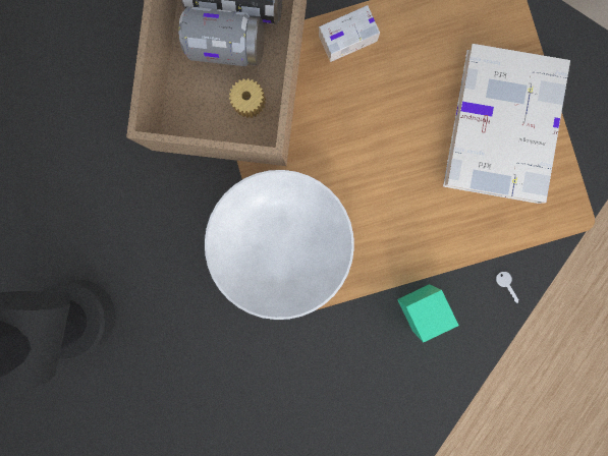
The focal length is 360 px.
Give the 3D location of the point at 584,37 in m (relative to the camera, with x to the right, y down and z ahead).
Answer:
(0.411, -0.280, 0.526)

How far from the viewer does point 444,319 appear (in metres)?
0.477

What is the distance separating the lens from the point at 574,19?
0.526 metres

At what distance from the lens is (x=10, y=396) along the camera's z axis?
0.546 metres

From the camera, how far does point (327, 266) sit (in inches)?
20.31

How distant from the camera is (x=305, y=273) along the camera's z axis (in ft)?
1.733

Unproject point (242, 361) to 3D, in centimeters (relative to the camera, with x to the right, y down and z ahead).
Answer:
(-8.9, 19.6, 53.6)

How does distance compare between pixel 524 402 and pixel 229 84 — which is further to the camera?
pixel 524 402

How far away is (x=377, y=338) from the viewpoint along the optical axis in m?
0.531

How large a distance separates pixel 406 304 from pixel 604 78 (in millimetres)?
442

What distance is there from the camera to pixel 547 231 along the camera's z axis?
0.524 meters

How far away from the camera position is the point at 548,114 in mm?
507

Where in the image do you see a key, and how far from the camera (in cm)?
(505, 283), 52.3 cm

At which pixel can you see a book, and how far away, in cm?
(506, 123), 50.9 cm

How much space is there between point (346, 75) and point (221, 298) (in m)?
0.377

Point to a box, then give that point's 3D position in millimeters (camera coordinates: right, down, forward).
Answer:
[348, 34], at (63, -273, 510)

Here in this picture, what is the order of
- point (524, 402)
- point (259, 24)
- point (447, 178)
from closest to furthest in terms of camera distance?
point (259, 24)
point (447, 178)
point (524, 402)

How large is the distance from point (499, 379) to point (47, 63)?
1.418m

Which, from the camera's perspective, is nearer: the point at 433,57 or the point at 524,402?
the point at 433,57

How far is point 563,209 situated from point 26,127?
31.52 inches
